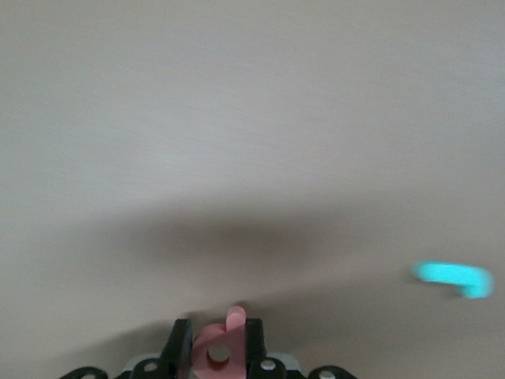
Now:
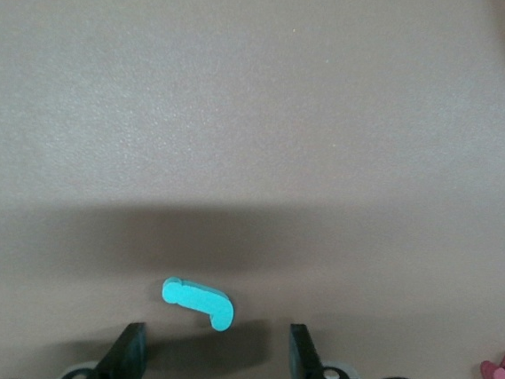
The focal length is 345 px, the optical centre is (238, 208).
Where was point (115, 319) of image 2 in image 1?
[382, 303]
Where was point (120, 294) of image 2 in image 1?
[382, 281]
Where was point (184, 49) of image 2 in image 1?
[397, 64]
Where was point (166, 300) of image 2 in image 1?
[426, 278]
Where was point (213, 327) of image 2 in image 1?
[469, 295]
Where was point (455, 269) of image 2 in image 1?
out of view
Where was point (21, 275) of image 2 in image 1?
[305, 280]
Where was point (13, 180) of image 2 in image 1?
[286, 204]
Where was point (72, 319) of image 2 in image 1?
[348, 309]
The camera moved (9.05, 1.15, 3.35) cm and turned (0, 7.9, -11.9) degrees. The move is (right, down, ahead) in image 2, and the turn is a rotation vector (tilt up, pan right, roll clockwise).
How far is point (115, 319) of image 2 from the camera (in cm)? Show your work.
In image 1: (382, 303)
Lens distortion: small
Corrected for the turn = (382, 303) rotated by (0, -7.9, 11.9) degrees = (308, 321)
Parallax in x = 308 - 115 = 193 px
Pixels from centre = 308 - 238 = 70 px
Depth = (focal length · move right - pixels from centre · move ahead) / parallax = (345 · 9.05 - 70 · 3.35) / 193 = (3122.25 - 234.5) / 193 = 2887.75 / 193 = 15.0 cm
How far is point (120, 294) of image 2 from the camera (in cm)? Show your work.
In image 1: (382, 281)
Lens distortion: small
Corrected for the turn = (382, 281) rotated by (0, -7.9, 11.9) degrees = (312, 300)
Parallax in x = 312 - 120 = 192 px
Pixels from centre = 312 - 238 = 74 px
Depth = (focal length · move right - pixels from centre · move ahead) / parallax = (345 · 9.05 - 74 · 3.35) / 192 = (3122.25 - 247.9) / 192 = 2874.35 / 192 = 15.0 cm
